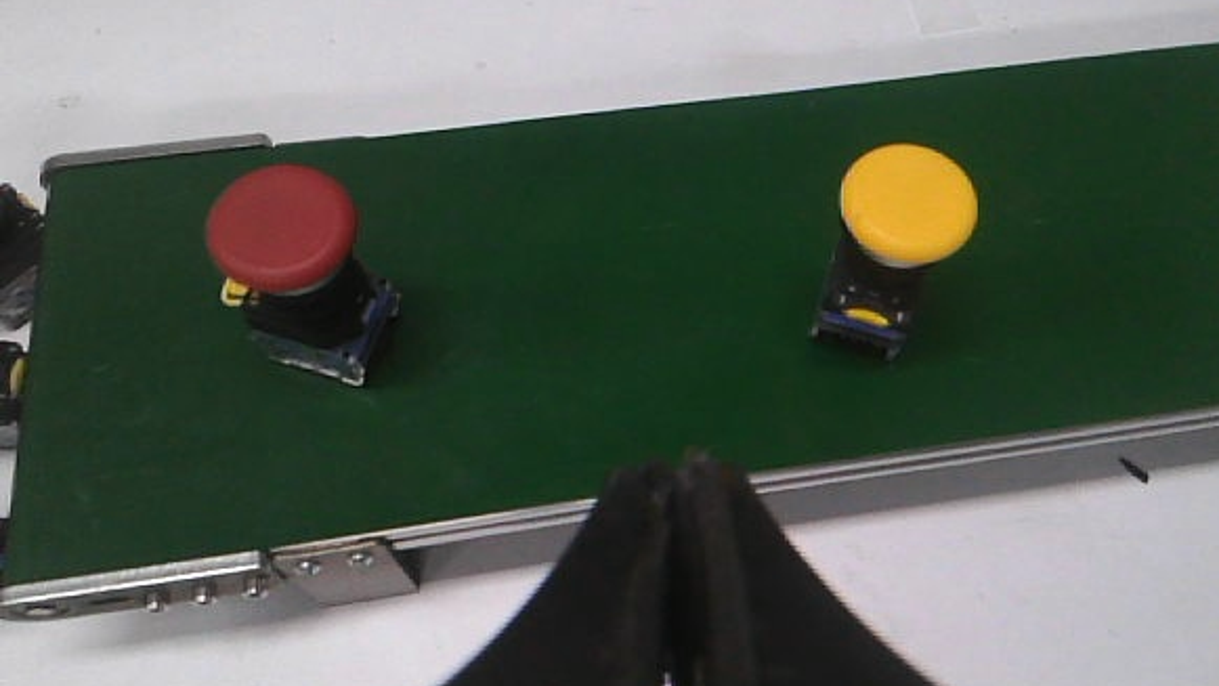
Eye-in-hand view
Query: In image coordinates, is the yellow button at x=907, y=198 located right or left of the red button at x=282, y=227?
Result: right
Query: In this gripper camera view, is the yellow button at x=907, y=198 too wide to fit between fingers that open to 4.8 centimeters? Return a boolean.
Result: false
Query: Does the width of the red button at x=282, y=227 fall short of 9 centimeters? Return a boolean.
Result: true
